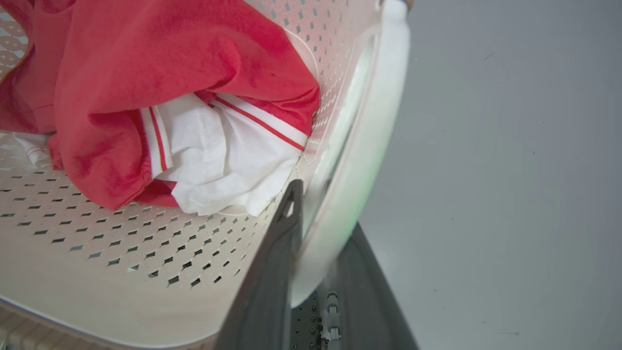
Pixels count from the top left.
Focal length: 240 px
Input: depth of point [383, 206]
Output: Around 0.369 meters.
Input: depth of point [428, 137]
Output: Around 0.377 meters.
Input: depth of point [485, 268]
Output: Around 0.362 meters.
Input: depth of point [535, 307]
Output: Around 0.356 meters.
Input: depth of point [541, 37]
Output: Around 0.380 meters.
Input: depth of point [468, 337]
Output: Around 0.362 meters.
